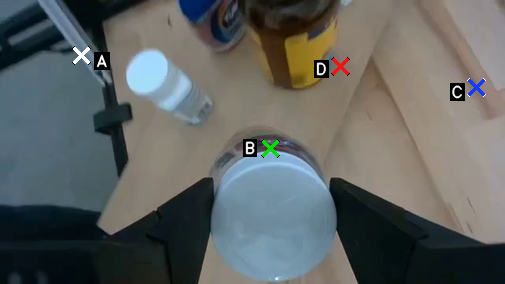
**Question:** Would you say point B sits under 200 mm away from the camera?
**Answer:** yes

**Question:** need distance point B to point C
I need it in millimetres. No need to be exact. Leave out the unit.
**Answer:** 283

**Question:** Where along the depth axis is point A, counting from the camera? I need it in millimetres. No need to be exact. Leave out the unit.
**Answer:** 354

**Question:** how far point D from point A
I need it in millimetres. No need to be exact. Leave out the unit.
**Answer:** 343

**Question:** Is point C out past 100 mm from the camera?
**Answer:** yes

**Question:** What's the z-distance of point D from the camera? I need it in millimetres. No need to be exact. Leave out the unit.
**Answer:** 257

